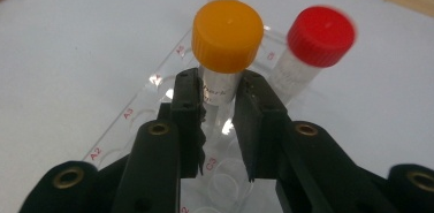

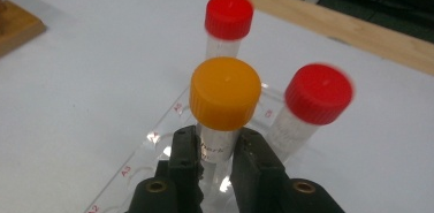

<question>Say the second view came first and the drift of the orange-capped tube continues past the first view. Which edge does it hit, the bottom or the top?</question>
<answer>The top</answer>
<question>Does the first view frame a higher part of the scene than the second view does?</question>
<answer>No</answer>
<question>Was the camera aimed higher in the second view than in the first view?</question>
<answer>Yes</answer>
